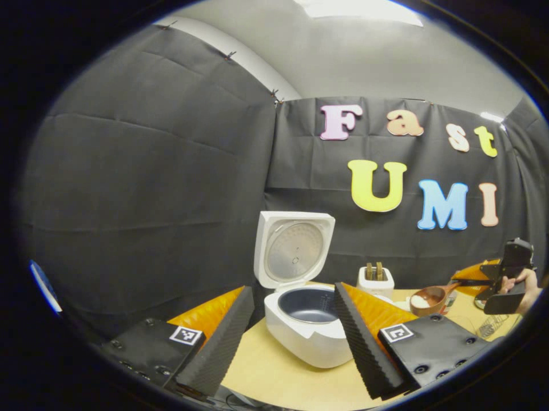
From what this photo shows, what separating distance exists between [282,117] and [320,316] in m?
1.566

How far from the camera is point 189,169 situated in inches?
31.12

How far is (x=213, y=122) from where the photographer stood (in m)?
0.881

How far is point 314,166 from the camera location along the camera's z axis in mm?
1161

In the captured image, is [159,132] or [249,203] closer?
[159,132]

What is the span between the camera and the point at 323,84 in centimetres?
236.7

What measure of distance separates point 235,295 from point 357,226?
0.979 metres

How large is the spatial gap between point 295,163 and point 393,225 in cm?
78.8

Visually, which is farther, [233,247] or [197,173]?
[233,247]

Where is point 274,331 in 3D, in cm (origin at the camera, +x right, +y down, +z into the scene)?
(-1.0, 43.0, 42.8)

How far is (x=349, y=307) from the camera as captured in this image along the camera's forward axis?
0.098 m

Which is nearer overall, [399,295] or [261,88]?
[399,295]

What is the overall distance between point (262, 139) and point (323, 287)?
3.832 feet

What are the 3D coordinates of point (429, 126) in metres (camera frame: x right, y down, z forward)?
(1.030, -0.627, 0.785)

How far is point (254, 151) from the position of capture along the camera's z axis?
1.204 metres

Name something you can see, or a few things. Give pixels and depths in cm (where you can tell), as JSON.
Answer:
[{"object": "tan table", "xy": [275, 371]}, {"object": "chopstick holder", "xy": [376, 280], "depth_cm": 57.2}, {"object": "white rice cooker", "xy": [306, 319]}, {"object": "rice-laden wooden spoon", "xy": [430, 298]}]

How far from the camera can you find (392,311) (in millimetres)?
81

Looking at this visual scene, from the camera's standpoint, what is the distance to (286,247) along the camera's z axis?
544mm
